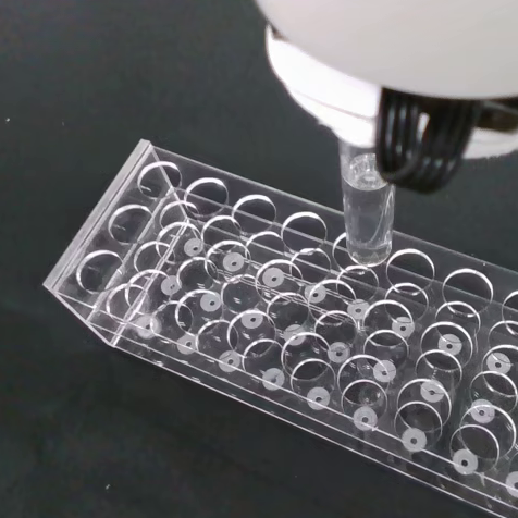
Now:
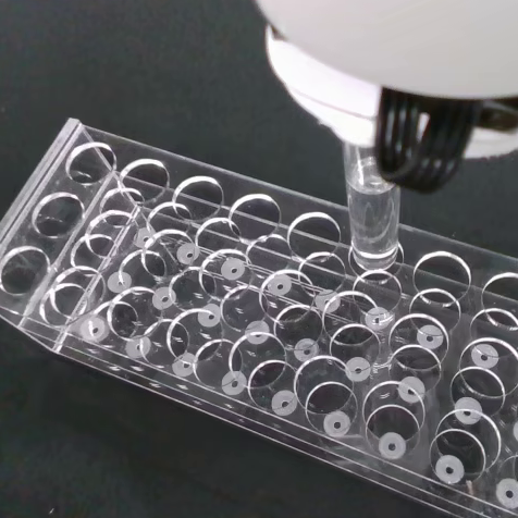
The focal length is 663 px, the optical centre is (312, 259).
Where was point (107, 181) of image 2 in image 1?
[166, 195]
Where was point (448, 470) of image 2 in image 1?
[464, 463]
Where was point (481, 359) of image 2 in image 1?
[495, 366]
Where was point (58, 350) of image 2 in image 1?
[114, 343]
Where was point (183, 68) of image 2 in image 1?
[229, 92]
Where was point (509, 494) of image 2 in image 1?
[517, 486]
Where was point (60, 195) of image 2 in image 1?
[132, 207]
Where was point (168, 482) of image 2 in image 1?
[213, 465]
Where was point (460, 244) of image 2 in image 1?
[483, 262]
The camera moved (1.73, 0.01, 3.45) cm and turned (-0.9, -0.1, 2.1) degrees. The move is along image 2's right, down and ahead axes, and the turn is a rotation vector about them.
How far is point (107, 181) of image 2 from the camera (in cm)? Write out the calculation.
Match in image 1: (166, 195)
Lens distortion: small
Corrected for the turn = (166, 195) rotated by (0.9, 0.1, -2.1) degrees = (165, 190)
Disparity in x = 165 - 107 = 58 px
Pixels from centre = 165 - 312 = -147 px
Depth = (focal length * move right - pixels from centre * move ahead) / disparity = (663 * 1.73 - (-147) * 3.45) / 58 = (1146.99 - (-507.15)) / 58 = 1654.14 / 58 = 28.5 cm
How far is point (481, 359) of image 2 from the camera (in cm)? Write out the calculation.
Match in image 1: (495, 366)
Lens distortion: small
Corrected for the turn = (495, 366) rotated by (0.9, 0.1, -2.1) degrees = (499, 349)
Disparity in x = 499 - 481 = 18 px
Pixels from centre = 499 - 312 = 187 px
Depth = (focal length * move right - pixels from centre * move ahead) / disparity = (663 * 1.73 - 187 * 3.45) / 18 = (1146.99 - 645.15) / 18 = 501.84 / 18 = 27.9 cm
